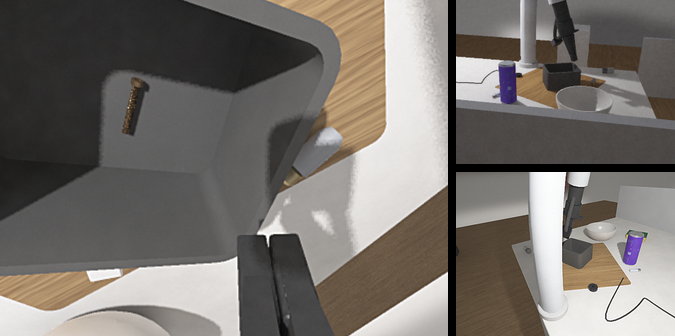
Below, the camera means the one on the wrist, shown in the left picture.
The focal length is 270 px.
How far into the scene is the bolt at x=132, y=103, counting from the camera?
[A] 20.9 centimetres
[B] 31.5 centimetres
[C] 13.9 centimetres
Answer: C
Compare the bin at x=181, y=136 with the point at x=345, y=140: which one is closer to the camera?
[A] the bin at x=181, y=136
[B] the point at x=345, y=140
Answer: A
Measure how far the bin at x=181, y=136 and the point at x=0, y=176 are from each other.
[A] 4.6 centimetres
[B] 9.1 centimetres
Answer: B
